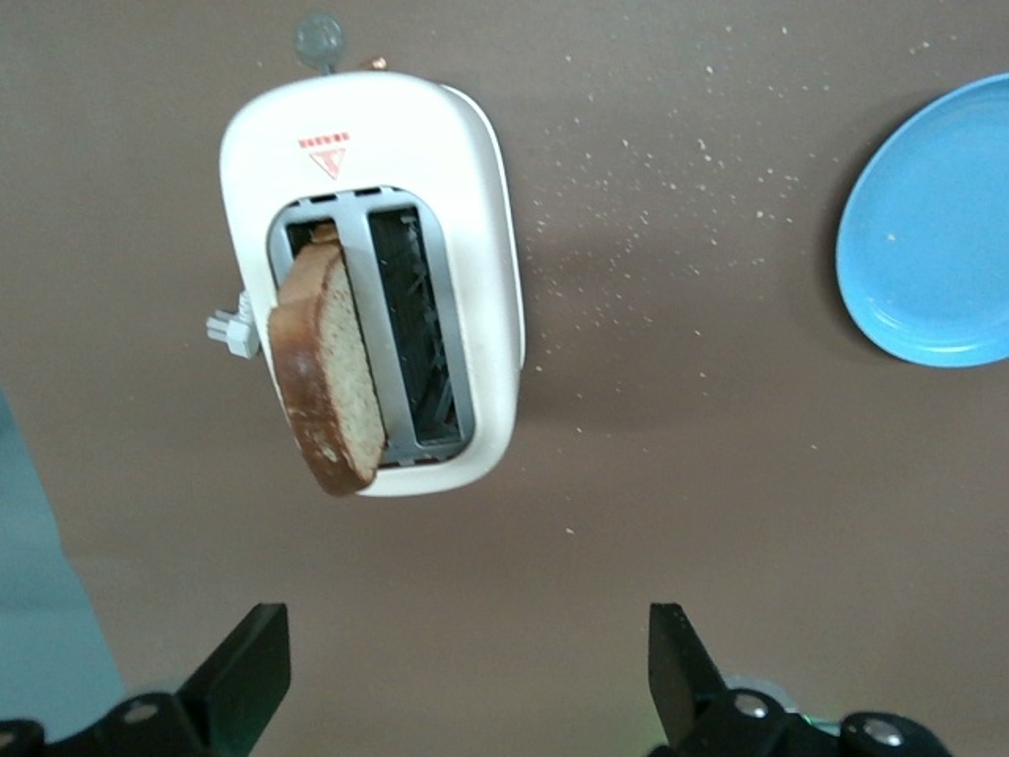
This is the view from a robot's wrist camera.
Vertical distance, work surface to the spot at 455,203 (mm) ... 163
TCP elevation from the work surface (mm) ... 335
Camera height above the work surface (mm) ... 463
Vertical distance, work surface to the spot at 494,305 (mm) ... 159
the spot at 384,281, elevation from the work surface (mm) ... 157
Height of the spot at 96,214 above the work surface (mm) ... 0
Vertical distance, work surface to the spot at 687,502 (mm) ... 0
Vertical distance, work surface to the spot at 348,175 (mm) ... 164
